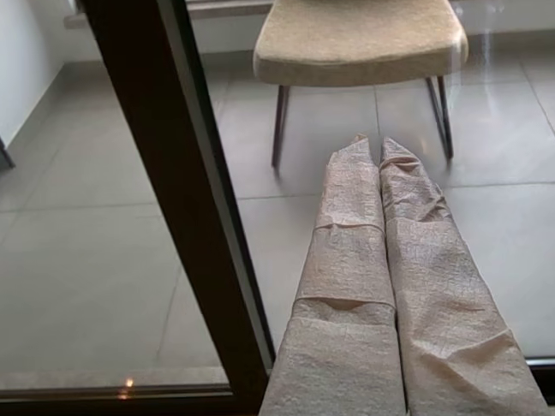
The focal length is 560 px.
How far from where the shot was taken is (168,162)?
2.351 ft

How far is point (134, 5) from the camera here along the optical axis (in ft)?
1.908

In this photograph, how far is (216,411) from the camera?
117.7 cm

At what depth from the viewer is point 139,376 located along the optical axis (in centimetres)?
117.0

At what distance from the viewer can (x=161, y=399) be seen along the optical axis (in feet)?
3.844

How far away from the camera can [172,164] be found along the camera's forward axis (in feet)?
2.362

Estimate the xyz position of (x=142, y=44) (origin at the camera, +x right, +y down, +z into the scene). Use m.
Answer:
(-0.144, -0.176, 0.609)

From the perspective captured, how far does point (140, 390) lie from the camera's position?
1.193 metres

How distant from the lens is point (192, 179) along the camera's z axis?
0.737 meters

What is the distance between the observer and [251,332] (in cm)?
99.3

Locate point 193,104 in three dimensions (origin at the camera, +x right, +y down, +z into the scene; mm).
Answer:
(-100, -125, 686)
